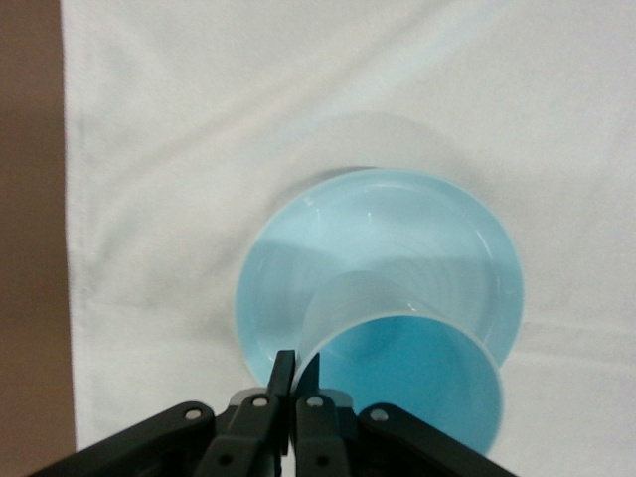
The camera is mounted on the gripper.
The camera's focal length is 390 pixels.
Operator: Check which of the point at (603, 316) and the point at (260, 56) is farther from the camera.
Robot: The point at (603, 316).
Operator: Estimate depth: the point at (430, 130).
Robot: 0.232 m.
Operator: Camera distance of the point at (484, 262)?
Robot: 0.254 m.
Operator: How far away does the point at (504, 242) sit from the point where this was shot?
Robot: 0.251 m.
Operator: Estimate depth: the point at (326, 126).
Robot: 0.229 m.
Operator: From where this photo was taken, how far away is the point at (309, 110)?
Robot: 0.226 m.
Operator: So how far is the point at (430, 130) from the point at (309, 110)?
Robot: 0.074 m.
